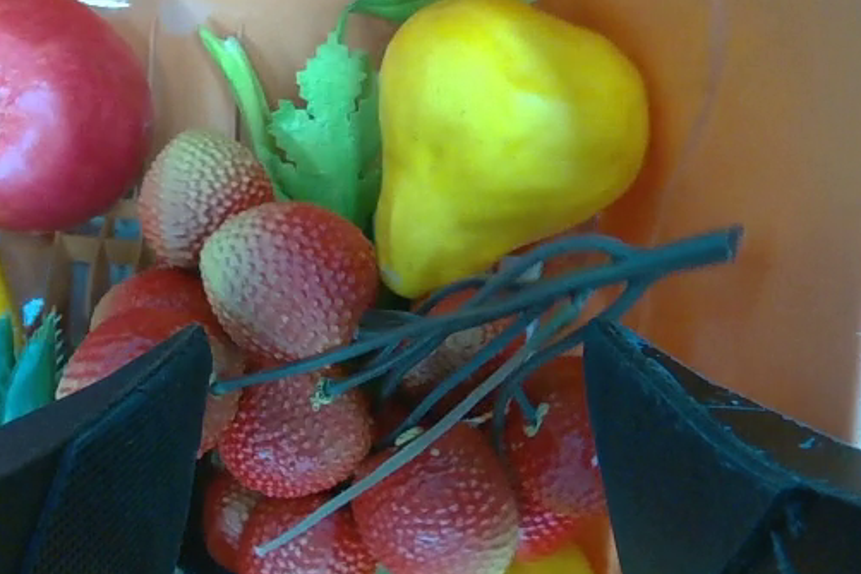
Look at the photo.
If the red apple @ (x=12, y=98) were knocked straight sideways toward the farther of the photo's left and right edges, which edge would it head for, right or left?
Answer:
Right
Sideways bump of the red apple with the gripper: leading edge is right or left, camera view?
Answer:
Left
